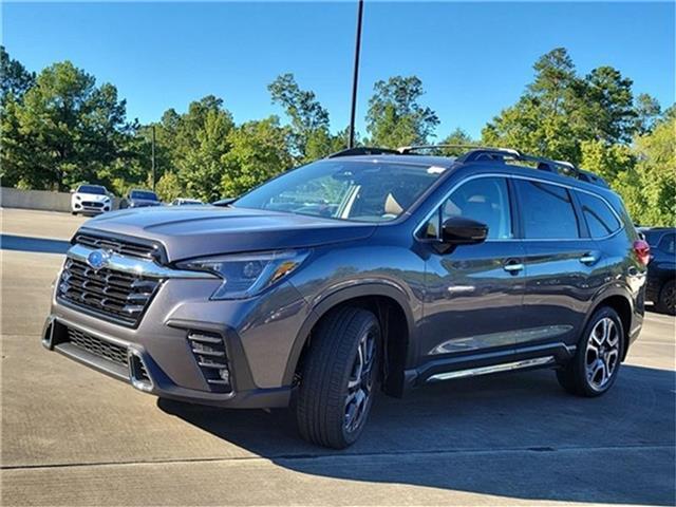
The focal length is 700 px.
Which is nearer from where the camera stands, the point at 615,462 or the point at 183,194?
the point at 615,462

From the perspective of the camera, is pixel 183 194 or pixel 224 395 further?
pixel 183 194

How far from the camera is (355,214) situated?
455 cm

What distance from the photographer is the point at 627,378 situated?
7.09 m

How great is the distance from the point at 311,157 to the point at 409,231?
49728 mm

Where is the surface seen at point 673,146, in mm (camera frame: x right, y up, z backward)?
(19333, 6181, -40594)

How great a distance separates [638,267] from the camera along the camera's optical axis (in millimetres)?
6457

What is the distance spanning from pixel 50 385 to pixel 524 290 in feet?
11.0

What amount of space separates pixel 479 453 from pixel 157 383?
2016mm

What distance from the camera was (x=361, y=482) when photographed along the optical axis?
144 inches

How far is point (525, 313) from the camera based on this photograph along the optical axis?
5.09m

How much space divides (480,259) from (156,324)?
2201 mm

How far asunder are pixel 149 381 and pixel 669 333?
952 centimetres

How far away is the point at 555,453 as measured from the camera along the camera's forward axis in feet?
14.7

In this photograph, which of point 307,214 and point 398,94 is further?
point 398,94

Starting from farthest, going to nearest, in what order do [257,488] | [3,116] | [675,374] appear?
[3,116], [675,374], [257,488]

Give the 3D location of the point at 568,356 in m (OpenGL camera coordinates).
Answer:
(1.87, -0.83, -5.70)

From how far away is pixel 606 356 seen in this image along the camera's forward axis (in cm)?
618

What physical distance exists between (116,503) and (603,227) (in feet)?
15.4

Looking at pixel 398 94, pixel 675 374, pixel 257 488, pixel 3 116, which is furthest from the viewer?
pixel 398 94

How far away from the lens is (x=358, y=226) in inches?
161

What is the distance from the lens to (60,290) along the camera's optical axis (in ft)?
13.8

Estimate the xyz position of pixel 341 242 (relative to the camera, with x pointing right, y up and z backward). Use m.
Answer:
(0.02, 0.06, -3.93)
